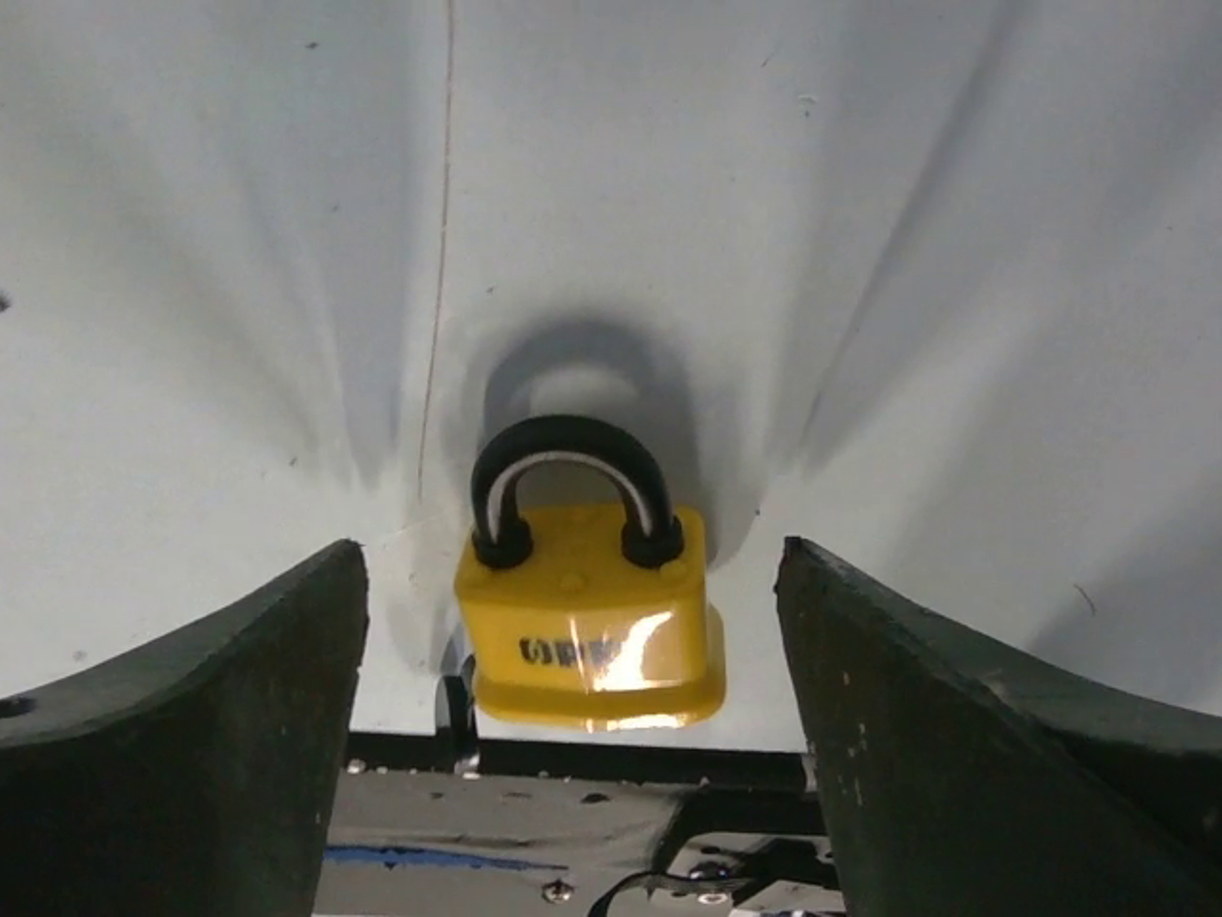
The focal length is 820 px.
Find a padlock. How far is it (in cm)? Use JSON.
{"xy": [589, 616], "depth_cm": 13.7}
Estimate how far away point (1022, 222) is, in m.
0.117
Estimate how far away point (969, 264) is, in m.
0.122
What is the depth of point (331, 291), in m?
0.123
